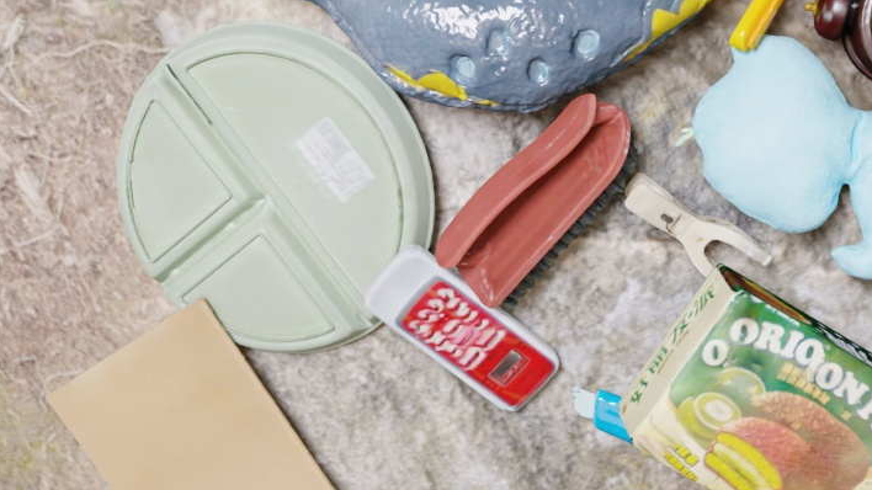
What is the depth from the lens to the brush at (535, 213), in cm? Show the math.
Edges: (624, 112), (464, 280)
Real size across the view ≈ 14.5 cm
Apparent size = √((624 - 464)² + (280 - 112)²) = 232 px
Focal length ≈ 1130 px
Distance from the camera = focal length · real size / apparent size = 1130 · 14.5 / 232 = 70.6 cm
